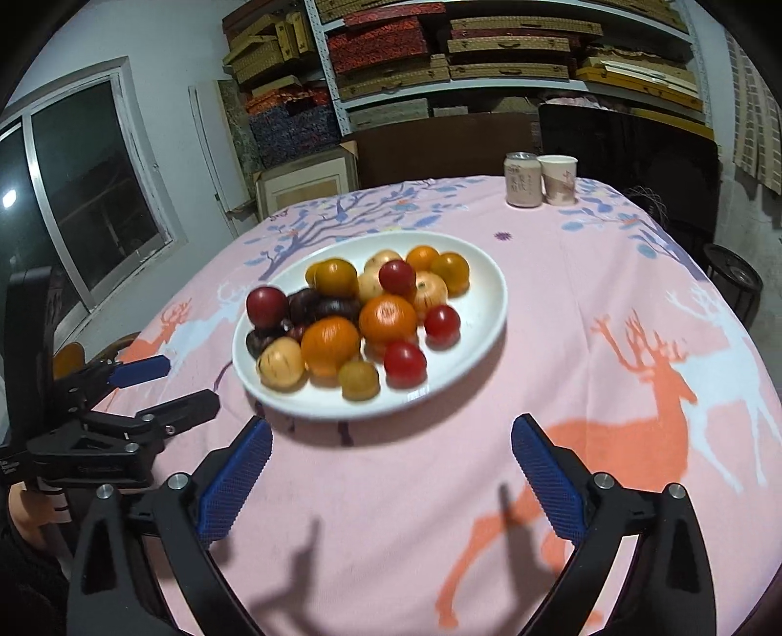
If you flipped this picture across its horizontal axis, on which side of the paper cup would the tomato at pixel column 403, row 361 be: right or left?
=> left
Which word wrongly describes where the tomato at pixel column 403, row 361 is relative to the paper cup, left or right?
=> right
Would it be accurate to say the paper cup is farther from the camera than the tomato at pixel column 403, row 361?
=> yes
